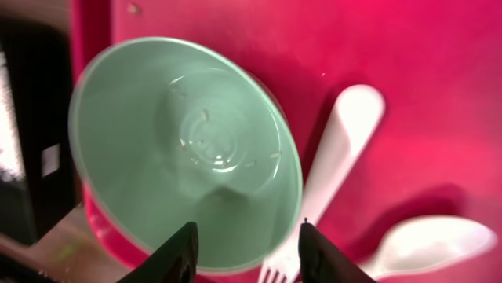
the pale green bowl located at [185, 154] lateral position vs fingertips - 4.1 cm left
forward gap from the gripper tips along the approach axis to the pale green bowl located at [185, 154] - 7.2 cm
